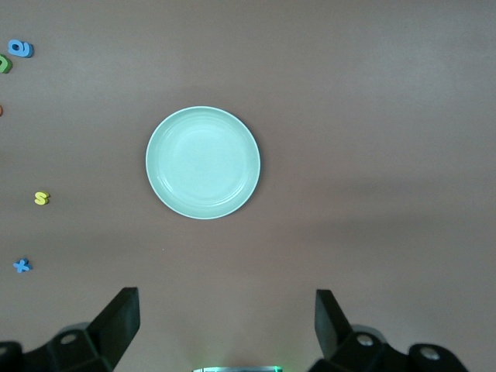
Operator: Estimate the sideways and vertical offset of the mint-green plate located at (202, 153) from the gripper's line of sight.
(A) 7 centimetres right and 8 centimetres up
(B) 7 centimetres left and 8 centimetres down
(C) 7 centimetres left and 8 centimetres up
(D) 7 centimetres right and 8 centimetres down
Robot: C
Operator: In gripper-forward terms, how far away is the mint-green plate from the tips?
(A) 27 centimetres
(B) 39 centimetres
(C) 18 centimetres
(D) 13 centimetres
Robot: B
